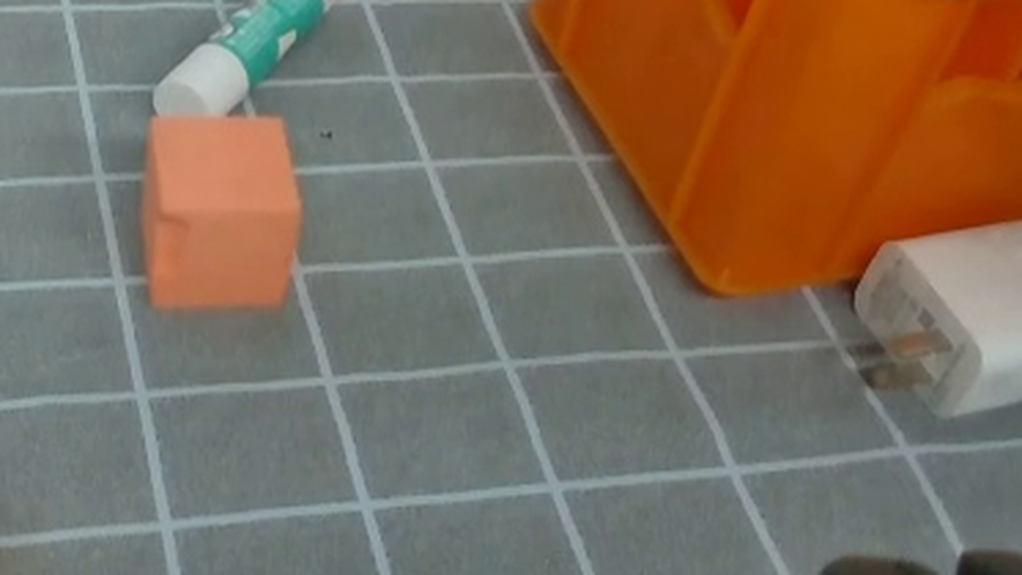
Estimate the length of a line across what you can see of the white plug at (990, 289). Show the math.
Physical span ≈ 5.1 cm
Edge pixels: (980, 227), (1009, 403)
Apparent span = √((1009 - 980)² + (403 - 227)²) = 178 px
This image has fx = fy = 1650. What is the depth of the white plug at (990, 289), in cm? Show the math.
Depth = focal length · physical span / apparent span = 1650 · 5.1 / 178 = 47.3 cm
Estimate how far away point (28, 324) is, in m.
0.449
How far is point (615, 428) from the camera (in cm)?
44.9
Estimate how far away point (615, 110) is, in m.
0.526
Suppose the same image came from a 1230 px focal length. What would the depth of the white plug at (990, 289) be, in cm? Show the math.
Depth = focal length · physical span / apparent span = 1230 · 5.1 / 178 = 35.2 cm
